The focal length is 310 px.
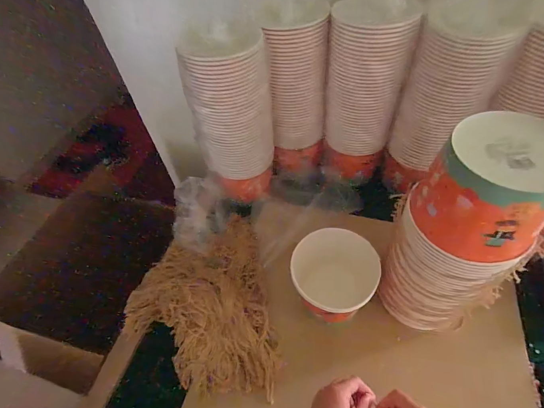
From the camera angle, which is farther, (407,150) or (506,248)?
(407,150)

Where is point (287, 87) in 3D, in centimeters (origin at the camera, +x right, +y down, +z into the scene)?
(3.7, -26.5, 69.9)

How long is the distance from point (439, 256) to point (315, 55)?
46.3cm

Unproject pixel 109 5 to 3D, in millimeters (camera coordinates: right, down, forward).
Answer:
(-425, -519, 805)

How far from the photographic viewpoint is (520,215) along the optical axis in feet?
1.122

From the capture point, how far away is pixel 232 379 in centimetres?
59.3

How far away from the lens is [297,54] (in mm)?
644

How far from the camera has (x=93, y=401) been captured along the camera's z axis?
0.580 m

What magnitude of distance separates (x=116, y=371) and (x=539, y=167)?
776 millimetres

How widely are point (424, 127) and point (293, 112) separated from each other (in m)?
0.296

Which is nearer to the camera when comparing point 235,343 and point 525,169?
point 525,169

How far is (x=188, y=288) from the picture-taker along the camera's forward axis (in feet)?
2.195

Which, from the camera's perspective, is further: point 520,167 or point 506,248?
point 506,248

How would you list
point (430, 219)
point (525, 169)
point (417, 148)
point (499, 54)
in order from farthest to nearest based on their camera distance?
point (417, 148), point (499, 54), point (430, 219), point (525, 169)

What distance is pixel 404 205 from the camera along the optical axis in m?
0.478

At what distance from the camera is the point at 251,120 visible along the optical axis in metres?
0.667

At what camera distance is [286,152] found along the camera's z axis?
0.802 meters

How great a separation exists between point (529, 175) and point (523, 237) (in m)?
0.079

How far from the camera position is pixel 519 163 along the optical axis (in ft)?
1.109

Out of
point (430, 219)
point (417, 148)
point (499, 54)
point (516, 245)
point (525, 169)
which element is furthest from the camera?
point (417, 148)

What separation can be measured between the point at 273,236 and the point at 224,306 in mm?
206

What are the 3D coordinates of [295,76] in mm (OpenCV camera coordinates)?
(52, -282, 681)

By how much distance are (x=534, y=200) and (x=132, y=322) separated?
0.717 metres
